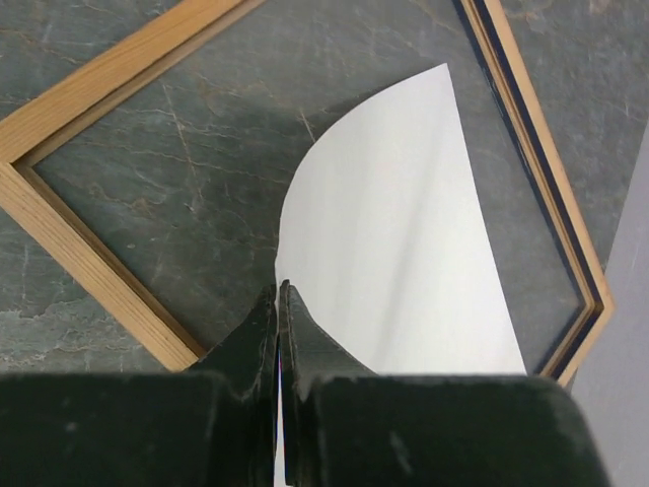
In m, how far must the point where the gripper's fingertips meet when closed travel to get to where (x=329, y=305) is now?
0.142

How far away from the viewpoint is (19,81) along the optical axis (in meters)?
0.187

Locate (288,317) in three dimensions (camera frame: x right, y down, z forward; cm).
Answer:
(-0.9, 1.8, 10.9)

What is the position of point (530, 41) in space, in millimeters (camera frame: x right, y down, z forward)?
(173, -171, 385)

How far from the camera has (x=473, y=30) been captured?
34.1 cm

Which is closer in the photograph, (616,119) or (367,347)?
(367,347)

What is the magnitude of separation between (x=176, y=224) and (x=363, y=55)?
6.52 inches

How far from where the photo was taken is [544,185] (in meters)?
0.402

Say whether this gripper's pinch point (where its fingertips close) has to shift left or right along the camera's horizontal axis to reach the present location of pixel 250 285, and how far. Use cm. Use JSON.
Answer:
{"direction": "left", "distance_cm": 2.9}

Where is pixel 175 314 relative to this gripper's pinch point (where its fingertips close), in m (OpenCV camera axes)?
(-0.067, 0.022, 0.088)

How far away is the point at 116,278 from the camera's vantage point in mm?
201

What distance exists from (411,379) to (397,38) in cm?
31.3

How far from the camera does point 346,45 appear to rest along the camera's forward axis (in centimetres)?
28.3

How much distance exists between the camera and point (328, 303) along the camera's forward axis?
287mm

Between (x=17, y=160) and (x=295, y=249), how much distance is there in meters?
0.153

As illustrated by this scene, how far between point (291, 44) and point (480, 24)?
162mm

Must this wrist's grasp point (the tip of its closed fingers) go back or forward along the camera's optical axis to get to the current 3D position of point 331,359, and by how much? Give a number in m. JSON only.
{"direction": "back", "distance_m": 0.064}

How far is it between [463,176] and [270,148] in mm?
168

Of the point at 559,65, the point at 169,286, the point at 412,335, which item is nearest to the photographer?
the point at 169,286

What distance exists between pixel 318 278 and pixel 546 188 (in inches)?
9.55

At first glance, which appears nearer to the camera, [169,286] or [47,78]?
[47,78]

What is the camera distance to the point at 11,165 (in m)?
0.173

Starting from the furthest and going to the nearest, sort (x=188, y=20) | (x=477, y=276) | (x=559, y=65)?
(x=559, y=65)
(x=477, y=276)
(x=188, y=20)

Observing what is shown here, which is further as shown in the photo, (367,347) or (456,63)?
(456,63)

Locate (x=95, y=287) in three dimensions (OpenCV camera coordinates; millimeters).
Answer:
(-107, 21, 196)

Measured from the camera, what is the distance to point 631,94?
0.483 meters

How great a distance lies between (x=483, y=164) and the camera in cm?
36.7
